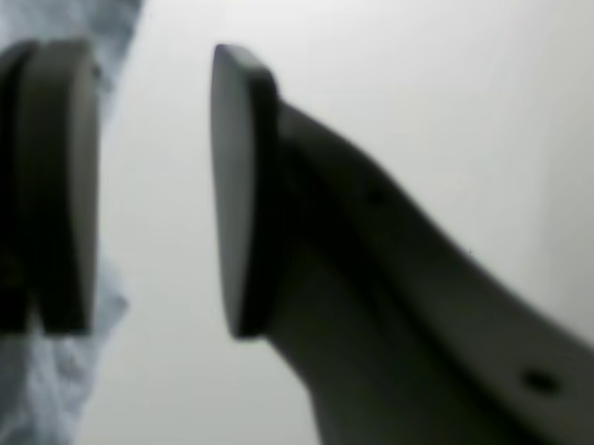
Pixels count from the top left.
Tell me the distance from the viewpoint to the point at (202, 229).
25.6 centimeters
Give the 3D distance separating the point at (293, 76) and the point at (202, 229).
7.3 centimeters
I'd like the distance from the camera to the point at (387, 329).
7.2 centimeters
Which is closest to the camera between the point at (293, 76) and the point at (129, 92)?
The point at (129, 92)
